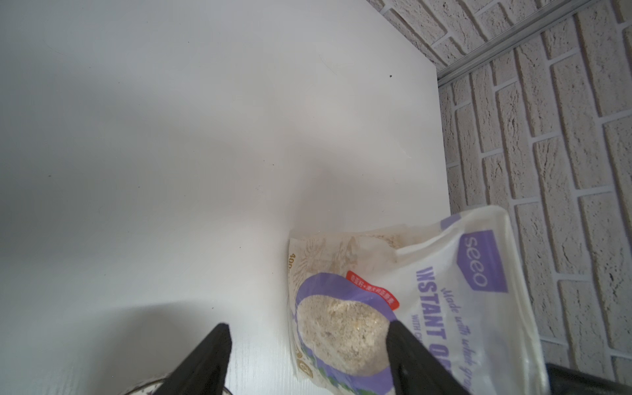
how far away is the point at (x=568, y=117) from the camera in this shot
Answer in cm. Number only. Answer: 44.3
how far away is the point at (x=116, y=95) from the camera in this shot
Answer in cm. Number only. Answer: 19.0
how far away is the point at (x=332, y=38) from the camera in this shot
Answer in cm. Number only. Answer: 36.9
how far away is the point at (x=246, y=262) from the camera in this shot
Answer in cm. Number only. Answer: 23.3
